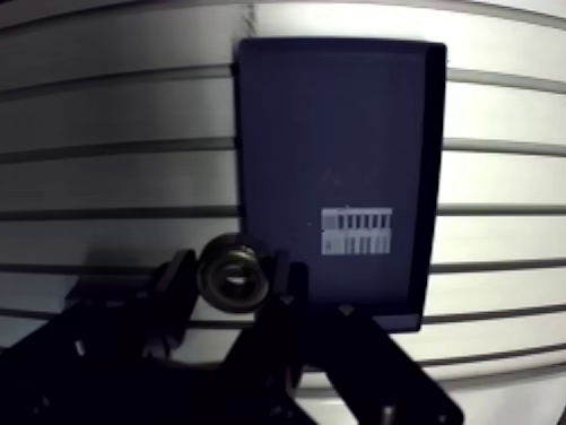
> what is distance of the white barcode label to the camera
Report lengths in centimetres.
31.1 centimetres
> Please, the length of the white barcode label, in centimetres?
5.0 centimetres
